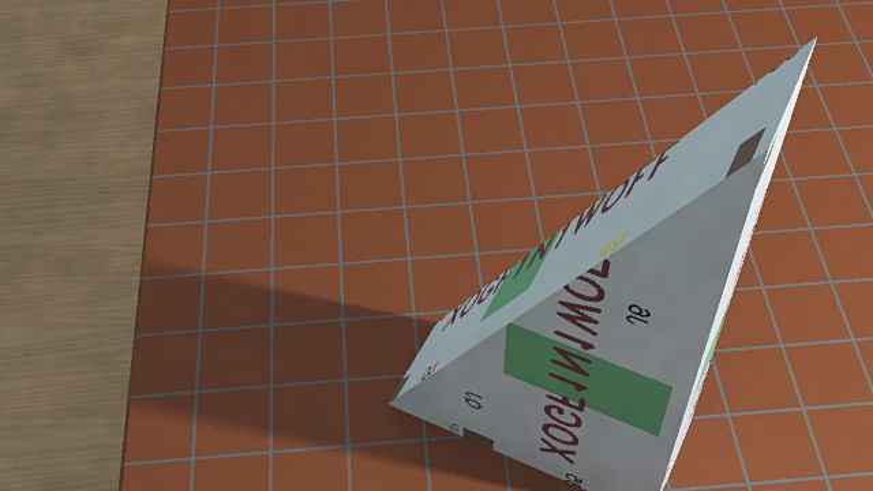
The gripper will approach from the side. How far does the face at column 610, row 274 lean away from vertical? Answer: 0°.
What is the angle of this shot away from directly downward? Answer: 39°.
